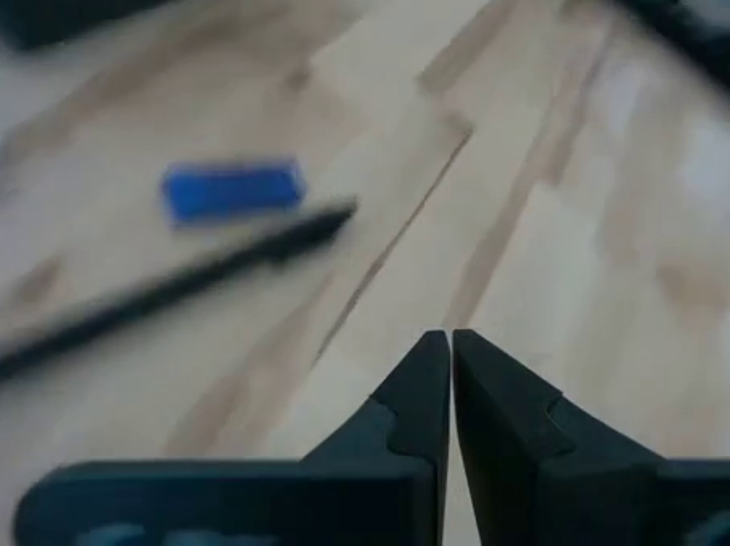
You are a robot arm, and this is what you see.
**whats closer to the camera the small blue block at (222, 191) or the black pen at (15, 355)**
I'd say the black pen.

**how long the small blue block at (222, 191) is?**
0.051 m, roughly.

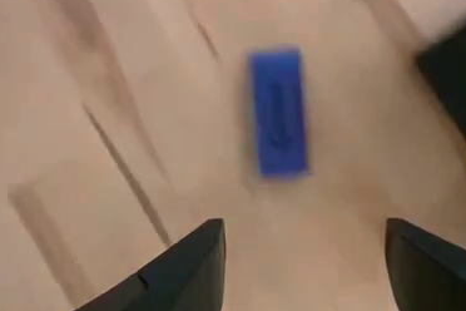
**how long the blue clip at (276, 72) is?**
0.054 m, roughly.

